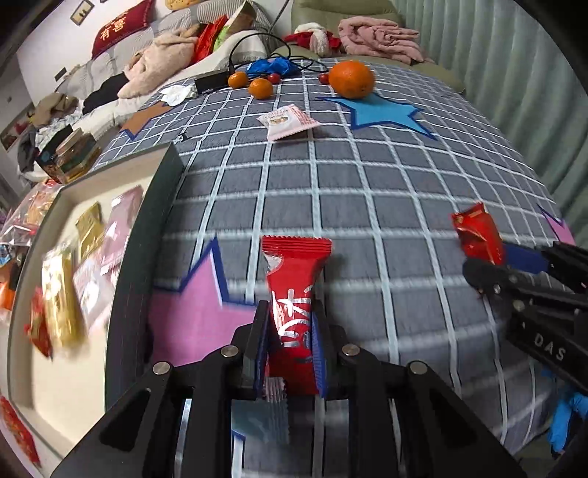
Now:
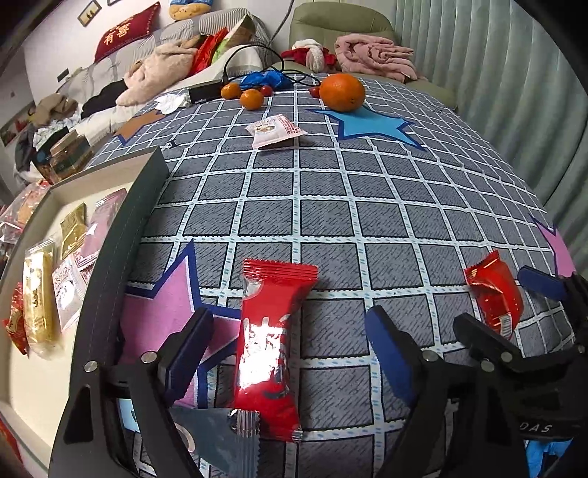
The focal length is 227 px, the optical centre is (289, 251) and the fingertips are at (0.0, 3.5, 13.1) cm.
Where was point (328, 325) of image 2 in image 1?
[349, 309]
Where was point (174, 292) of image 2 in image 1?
[201, 287]
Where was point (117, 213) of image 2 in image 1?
[138, 211]
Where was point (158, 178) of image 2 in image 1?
[174, 174]
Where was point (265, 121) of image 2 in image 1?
[278, 112]
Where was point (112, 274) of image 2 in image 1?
[138, 273]
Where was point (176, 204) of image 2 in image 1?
[195, 200]
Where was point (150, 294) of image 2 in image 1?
[177, 290]
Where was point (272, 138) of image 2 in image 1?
[287, 130]
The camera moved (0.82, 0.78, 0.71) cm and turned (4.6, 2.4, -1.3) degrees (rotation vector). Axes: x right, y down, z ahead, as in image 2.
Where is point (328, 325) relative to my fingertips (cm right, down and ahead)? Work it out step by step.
In image 1: (349, 309)
Lens distortion: too large to triangulate
Depth by eye: about 11.6 cm
Right of the camera: about 2.1 cm
Down from the camera: about 4.0 cm
From the fingertips = (right, down, depth) - fingertips = (2.1, 4.0, 11.6) - (0.0, 3.5, 13.1) = (2.1, 0.5, -1.5) cm
Between the fingers? maybe
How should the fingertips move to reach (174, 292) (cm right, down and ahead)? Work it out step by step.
In image 1: (201, 287)
Lens distortion: too large to triangulate
Depth by eye: about 12.7 cm
Right of the camera: about -7.2 cm
Down from the camera: about 2.6 cm
From the fingertips = (right, down, depth) - fingertips = (-7.2, 2.6, 12.7) - (0.0, 3.5, 13.1) = (-7.2, -0.9, -0.4) cm
Between the fingers? no
